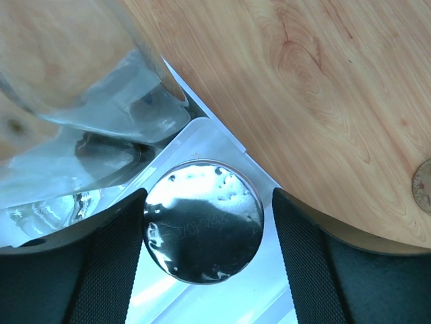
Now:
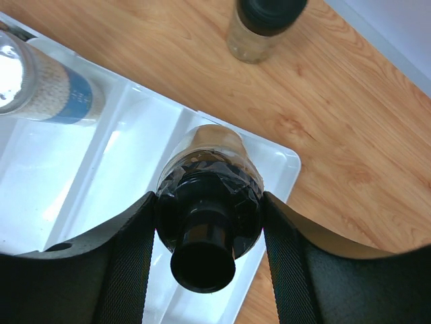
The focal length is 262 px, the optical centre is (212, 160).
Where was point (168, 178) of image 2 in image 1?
moved
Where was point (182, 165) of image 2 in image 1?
moved
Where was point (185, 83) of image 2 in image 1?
[344, 212]
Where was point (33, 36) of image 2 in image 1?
[204, 114]
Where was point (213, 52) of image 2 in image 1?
[391, 189]
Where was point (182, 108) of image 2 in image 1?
hidden
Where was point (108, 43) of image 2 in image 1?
[271, 136]
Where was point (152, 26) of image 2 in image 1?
[329, 134]
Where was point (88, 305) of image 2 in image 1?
on the gripper
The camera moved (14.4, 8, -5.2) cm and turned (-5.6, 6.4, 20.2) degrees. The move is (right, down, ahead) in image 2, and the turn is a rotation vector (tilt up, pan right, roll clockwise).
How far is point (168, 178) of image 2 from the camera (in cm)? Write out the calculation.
Same point in image 1: it moved, so can't triangulate
Depth by eye: about 13.1 cm
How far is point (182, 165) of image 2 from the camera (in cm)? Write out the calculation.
Same point in image 1: it moved, so can't triangulate
Depth by eye: about 13.1 cm
